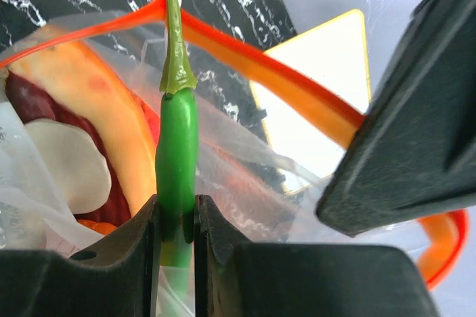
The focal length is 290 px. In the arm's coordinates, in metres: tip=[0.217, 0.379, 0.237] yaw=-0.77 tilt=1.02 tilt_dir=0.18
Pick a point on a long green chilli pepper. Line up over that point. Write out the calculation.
Long green chilli pepper: at (177, 149)
Where the gripper would land: (179, 199)
Error right in the picture: about -0.026 m
Error up in the picture: about 0.027 m
Picture right, in the arm's axes = (cos(yaw), sin(yaw)) = (cos(-0.77), sin(-0.77)) = (0.718, -0.696)
Picture up, in the arm's axes = (-sin(yaw), cos(yaw)) = (0.696, 0.718)
Move = error right * picture right + error up * picture up = -0.026 * (0.718, -0.696) + 0.027 * (0.696, 0.718) = (0.000, 0.037) m
New position = tip + move = (0.217, 0.379) + (0.000, 0.037) = (0.217, 0.416) m
Length of the move = sqrt(0.000^2 + 0.037^2) = 0.037 m
Lined up to begin with (within 0.02 m)? 0.037 >= 0.02, so no
